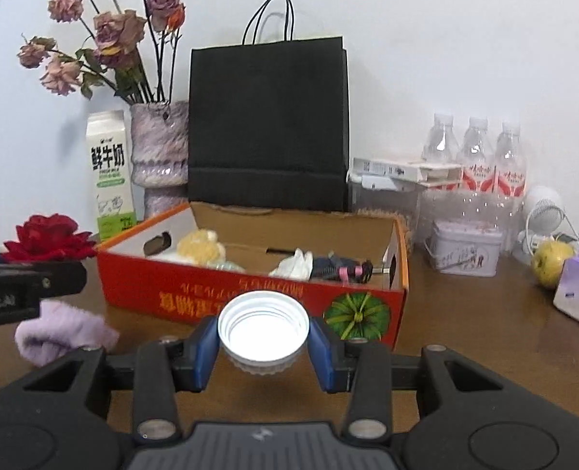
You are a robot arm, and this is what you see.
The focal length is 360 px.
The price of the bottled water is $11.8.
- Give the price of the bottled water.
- $11.8
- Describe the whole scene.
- A black gripper holds a round white object above a brown tabletop. Behind it is a red-sided box with assorted items inside, and a tall black paper bag stands behind the box. Around them are a vase of flowers, a carton, clear bottles, a lilac cloth and a yellow fruit.
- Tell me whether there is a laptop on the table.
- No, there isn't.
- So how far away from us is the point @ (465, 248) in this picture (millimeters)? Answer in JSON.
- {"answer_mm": 470}
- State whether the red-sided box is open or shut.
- The box is open at the top.
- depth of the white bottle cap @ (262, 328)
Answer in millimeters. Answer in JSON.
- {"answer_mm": 141}
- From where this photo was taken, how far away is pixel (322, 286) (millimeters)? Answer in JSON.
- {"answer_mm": 301}
